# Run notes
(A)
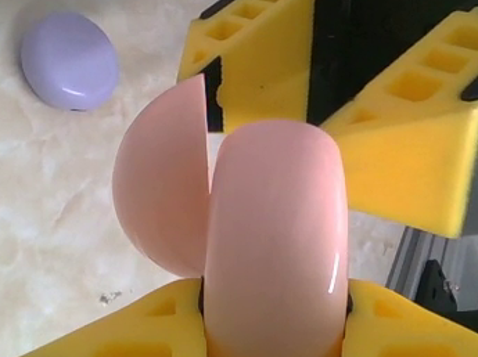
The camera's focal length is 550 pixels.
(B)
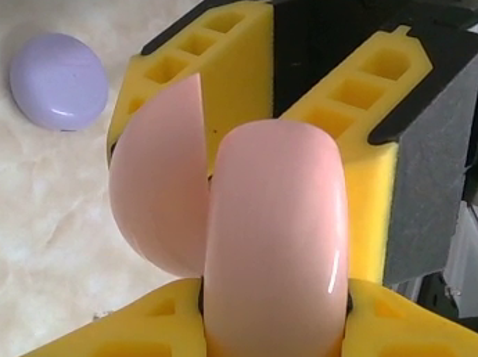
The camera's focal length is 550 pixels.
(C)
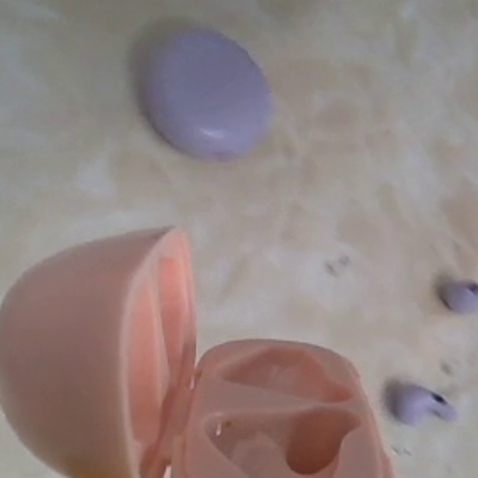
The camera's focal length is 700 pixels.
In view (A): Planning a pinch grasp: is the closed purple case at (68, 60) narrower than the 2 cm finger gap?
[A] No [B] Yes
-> [A]
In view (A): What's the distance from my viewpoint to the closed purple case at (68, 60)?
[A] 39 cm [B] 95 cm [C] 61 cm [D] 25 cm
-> [D]
